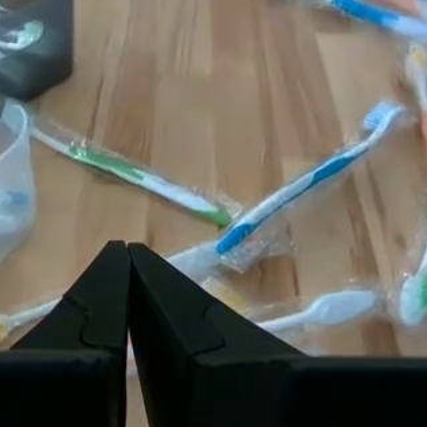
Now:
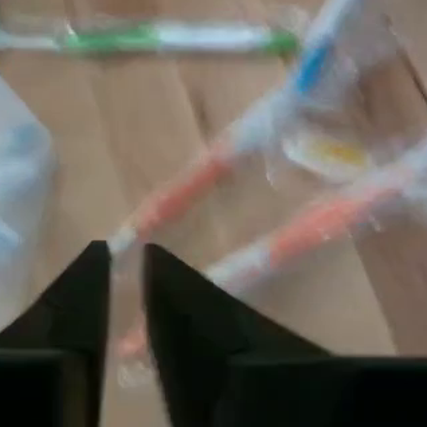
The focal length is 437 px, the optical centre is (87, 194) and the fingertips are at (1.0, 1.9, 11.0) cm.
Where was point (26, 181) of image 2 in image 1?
[3, 233]
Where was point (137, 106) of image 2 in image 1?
[107, 217]
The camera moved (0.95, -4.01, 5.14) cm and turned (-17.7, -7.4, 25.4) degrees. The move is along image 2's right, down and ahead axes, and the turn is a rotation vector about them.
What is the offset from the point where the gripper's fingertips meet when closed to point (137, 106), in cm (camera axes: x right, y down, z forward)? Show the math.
Match in image 1: (107, 217)
Lens distortion: small
With the camera's turn undone = (107, 217) rotated by (17.7, 7.4, -25.4) degrees = (142, 59)
Disparity in y = 59 − 106 = -47 px
Pixels from centre = 59 − 194 = -135 px
Depth = (focal length × move down − pixels from centre × move ahead) ÷ disparity = (437 × (-4.01) − (-135) × 5.14) ÷ (-47) = (-1752.37 − (-693.9)) ÷ (-47) = -1058.47 ÷ (-47) = 22.5 cm
Right of the camera = (x − centre x) × depth ÷ focal length = (137 − 87) × 22.5 ÷ 437 = 2.6 cm
Down from the camera = (y − centre y) × depth ÷ focal length = (106 − 194) × 22.5 ÷ 437 = -4.5 cm
From the fingertips = (right, down, depth) − fingertips = (2.6, -4.5, 22.5) − (1.0, 1.9, 11.0) = (1.6, -6.4, 11.5) cm
Would closing now pinch that exact spot? no
